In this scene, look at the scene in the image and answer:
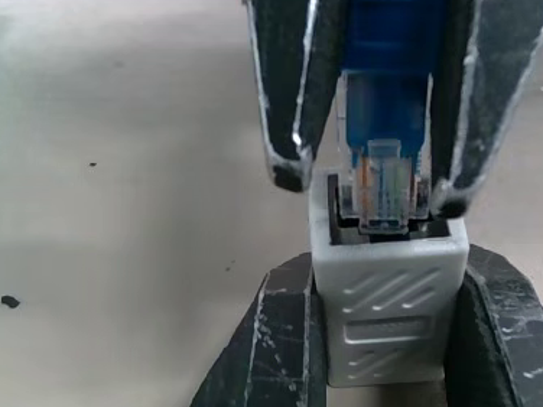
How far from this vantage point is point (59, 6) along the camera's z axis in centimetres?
19.7

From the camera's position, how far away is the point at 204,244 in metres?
0.114

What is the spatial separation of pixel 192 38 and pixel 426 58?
0.403 feet

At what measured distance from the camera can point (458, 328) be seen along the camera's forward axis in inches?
3.00

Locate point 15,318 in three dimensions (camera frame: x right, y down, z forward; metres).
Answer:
(-0.045, 0.021, 0.105)

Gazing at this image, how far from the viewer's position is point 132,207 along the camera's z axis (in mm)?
124

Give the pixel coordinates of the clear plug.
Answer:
(384,188)

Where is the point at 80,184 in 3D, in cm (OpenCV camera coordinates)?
(-4.2, -0.4, 13.1)

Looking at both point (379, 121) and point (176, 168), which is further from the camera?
point (176, 168)

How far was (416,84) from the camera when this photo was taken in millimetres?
67

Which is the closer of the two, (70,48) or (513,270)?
(513,270)

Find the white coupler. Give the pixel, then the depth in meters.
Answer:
(387, 312), 0.079 meters

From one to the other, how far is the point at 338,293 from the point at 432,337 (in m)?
0.017

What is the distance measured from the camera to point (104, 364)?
0.096 m

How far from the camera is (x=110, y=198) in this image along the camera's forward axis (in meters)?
0.126

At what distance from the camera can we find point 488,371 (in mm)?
62

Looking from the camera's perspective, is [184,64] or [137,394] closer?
[137,394]
